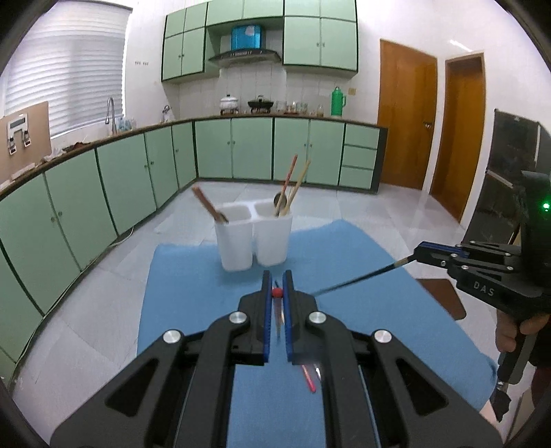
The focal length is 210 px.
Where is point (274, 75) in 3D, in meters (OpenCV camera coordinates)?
(-0.036, -1.913, 2.205)

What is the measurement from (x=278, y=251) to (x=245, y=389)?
0.911ft

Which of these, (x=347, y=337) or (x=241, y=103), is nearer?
(x=347, y=337)

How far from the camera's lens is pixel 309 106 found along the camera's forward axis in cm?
214.7

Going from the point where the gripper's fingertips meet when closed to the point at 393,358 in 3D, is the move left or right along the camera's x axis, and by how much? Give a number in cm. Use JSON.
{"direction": "right", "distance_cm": 3.8}

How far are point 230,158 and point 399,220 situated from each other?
1913 millimetres

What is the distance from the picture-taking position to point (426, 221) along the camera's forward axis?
1.76 m

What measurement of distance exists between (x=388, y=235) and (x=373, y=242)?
3.806 feet

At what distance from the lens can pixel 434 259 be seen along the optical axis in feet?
0.52

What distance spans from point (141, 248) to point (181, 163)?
45.15 inches

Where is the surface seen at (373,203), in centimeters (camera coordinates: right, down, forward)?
(101.1, -24.1, 204.8)

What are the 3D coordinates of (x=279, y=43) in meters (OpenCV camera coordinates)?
(0.030, -2.332, 1.959)

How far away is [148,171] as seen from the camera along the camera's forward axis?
4.977 feet

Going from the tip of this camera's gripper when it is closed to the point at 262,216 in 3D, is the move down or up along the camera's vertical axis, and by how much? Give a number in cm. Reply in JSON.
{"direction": "up", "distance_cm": 5.4}

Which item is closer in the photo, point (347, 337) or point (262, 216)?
point (347, 337)

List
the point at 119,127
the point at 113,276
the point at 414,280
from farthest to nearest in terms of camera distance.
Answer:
the point at 119,127
the point at 113,276
the point at 414,280

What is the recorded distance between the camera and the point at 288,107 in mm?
2081

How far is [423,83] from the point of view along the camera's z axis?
1.85 meters

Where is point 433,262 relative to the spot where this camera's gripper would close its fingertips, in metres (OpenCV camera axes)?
(0.148, -0.001, 0.028)

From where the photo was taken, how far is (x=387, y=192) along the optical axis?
7.756 feet

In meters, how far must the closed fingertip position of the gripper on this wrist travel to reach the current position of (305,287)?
0.29

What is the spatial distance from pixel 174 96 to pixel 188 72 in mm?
568

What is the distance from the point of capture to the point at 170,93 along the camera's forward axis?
2.23m

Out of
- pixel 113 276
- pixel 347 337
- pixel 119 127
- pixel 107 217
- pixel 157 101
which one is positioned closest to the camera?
pixel 347 337

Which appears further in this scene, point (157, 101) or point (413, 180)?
point (413, 180)

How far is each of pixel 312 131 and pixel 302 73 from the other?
943 millimetres

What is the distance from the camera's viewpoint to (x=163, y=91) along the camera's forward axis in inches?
81.05
